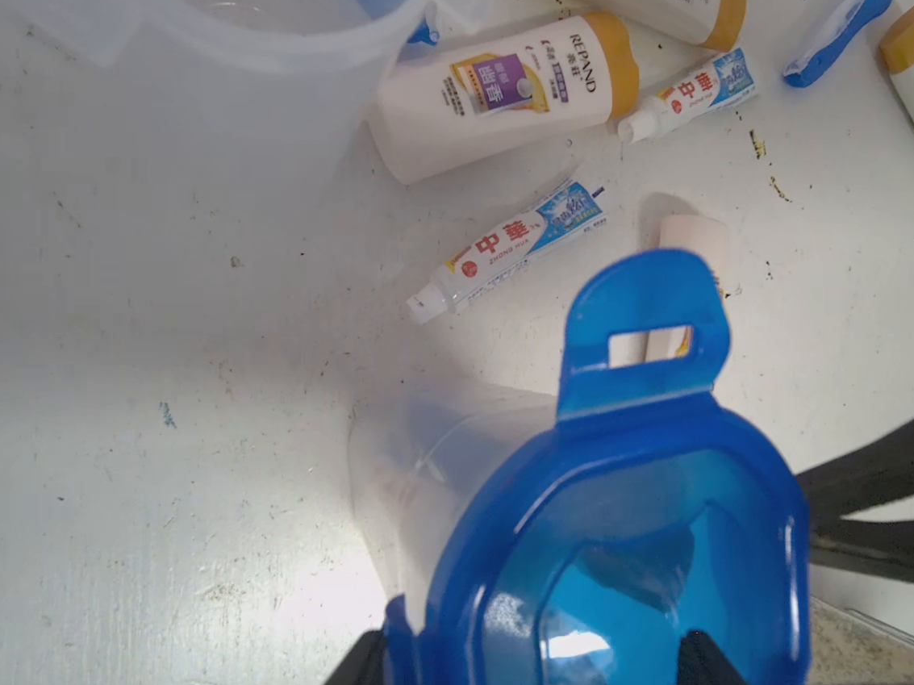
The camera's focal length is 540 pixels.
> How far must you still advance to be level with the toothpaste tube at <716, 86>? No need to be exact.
Ignoring sideways offset, the toothpaste tube at <716, 86> is ahead of the fingertips along the gripper's axis by 23 centimetres.
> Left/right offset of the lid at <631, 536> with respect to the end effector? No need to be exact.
To be in line with the lid at <631, 536>, the fingertips should slide 2 centimetres right.
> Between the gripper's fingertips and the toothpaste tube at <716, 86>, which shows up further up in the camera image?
The toothpaste tube at <716, 86> is further up in the camera image.
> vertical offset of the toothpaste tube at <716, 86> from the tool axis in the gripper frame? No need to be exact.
In gripper coordinates, the vertical delta from the gripper's pointing axis to the toothpaste tube at <716, 86> is 7 centimetres up.
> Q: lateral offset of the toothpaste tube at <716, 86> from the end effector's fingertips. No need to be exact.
The horizontal offset in the image from the tool tip to the toothpaste tube at <716, 86> is 10 centimetres right.
